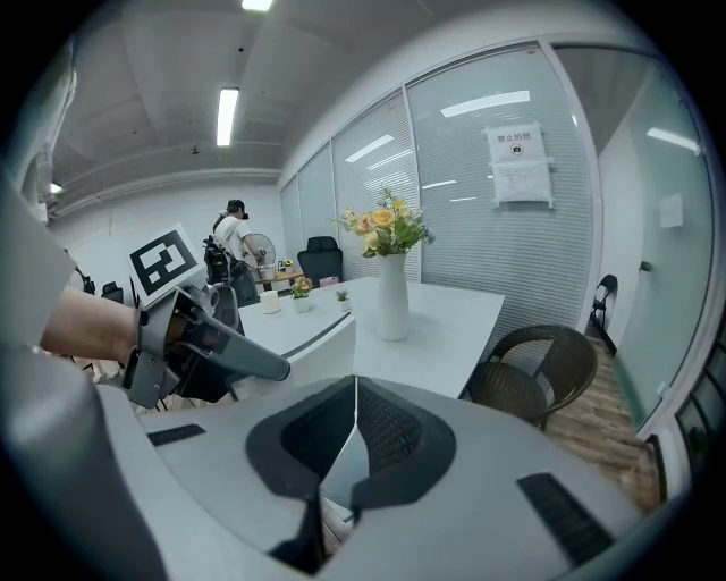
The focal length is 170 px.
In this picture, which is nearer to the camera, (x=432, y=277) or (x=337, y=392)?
(x=337, y=392)

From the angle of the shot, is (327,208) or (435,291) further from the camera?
(327,208)

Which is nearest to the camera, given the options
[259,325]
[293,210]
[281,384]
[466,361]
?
[281,384]

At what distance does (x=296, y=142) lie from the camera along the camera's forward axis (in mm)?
2254

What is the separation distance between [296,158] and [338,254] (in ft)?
6.790

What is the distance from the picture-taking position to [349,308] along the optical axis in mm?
729

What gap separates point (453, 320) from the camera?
1.759 feet

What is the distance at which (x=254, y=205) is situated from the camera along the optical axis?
3022mm

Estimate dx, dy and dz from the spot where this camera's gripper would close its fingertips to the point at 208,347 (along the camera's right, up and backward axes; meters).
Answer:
(-0.124, 0.006, -0.009)

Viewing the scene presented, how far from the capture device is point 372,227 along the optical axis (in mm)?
314

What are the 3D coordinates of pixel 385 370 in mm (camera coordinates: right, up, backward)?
(55, -167, -349)

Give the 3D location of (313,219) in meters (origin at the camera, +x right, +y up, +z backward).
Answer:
(-0.674, 1.083, -2.341)

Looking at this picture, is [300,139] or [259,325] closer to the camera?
[259,325]

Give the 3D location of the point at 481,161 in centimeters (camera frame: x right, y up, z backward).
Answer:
(72.5, 78.6, -73.9)

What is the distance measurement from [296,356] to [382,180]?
5.145 feet

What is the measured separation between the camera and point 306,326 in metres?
0.588

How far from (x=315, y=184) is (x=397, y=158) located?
1.400 metres

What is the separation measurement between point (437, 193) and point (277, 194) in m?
3.543

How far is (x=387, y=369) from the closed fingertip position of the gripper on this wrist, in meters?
0.279

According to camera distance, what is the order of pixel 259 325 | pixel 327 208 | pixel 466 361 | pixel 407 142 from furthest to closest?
pixel 327 208 > pixel 407 142 > pixel 259 325 > pixel 466 361

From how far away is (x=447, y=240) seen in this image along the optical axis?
105.9 cm

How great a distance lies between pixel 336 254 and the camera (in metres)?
1.871

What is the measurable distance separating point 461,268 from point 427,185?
0.633 metres

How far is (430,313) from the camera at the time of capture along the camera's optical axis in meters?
0.607

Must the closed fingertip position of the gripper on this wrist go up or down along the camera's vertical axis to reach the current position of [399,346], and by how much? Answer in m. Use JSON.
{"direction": "down", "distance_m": 0.086}

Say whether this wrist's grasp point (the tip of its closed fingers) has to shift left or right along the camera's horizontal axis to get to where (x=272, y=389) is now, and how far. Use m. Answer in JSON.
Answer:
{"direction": "left", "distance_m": 0.081}

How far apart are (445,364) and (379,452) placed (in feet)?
1.073
